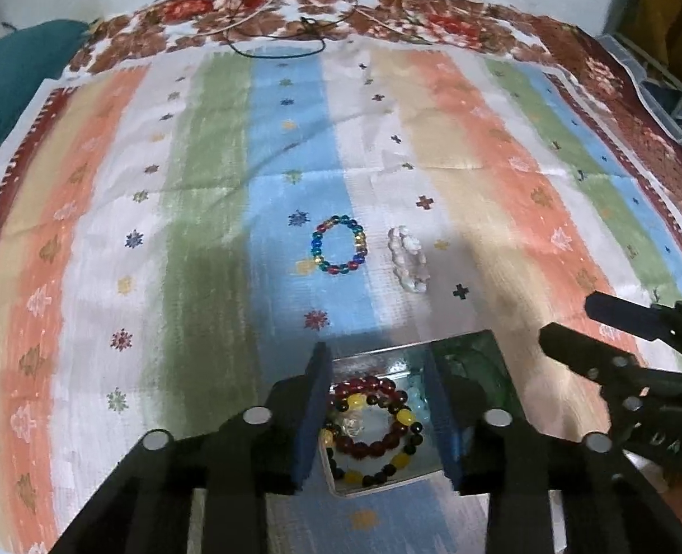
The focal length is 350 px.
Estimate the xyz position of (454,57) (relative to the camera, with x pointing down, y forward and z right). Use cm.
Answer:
(-48.9, 62.1, 23.9)

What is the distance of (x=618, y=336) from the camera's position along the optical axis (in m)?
0.31

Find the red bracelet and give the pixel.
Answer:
[371,426]

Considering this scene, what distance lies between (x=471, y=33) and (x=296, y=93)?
1.839ft

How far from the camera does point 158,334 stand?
0.28m

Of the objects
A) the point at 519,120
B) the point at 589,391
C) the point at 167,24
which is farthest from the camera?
the point at 167,24

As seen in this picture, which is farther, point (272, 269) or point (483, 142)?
point (483, 142)

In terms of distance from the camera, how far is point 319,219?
0.36 meters

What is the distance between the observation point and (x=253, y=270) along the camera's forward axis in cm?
32.3

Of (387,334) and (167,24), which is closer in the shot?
(387,334)

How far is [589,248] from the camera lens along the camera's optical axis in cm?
38.1

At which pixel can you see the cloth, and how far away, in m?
(511,191), 0.411 m

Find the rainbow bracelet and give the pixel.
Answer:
(339, 245)

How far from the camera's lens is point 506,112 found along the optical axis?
1.745 feet

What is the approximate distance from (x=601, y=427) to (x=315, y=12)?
93.9cm

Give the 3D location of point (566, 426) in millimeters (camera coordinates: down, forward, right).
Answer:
(144, 251, 208)

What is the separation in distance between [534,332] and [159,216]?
0.42 m

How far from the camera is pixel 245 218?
1.162 feet

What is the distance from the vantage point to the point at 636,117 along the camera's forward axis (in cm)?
65.7

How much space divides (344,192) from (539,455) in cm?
35.1
